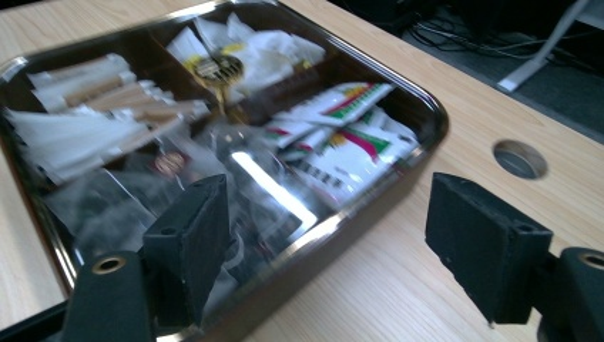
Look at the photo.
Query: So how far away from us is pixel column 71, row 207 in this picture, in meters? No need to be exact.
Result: 0.17 meters.
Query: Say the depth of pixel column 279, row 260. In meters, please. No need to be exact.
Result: 0.15 meters.
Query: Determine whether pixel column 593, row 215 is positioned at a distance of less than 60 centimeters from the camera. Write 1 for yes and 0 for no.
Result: 1
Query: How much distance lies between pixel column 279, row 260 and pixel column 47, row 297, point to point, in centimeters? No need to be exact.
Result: 15 centimeters.
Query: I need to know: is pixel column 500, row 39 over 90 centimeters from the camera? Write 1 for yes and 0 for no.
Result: 1
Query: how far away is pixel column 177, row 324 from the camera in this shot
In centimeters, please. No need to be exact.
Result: 7 centimeters.
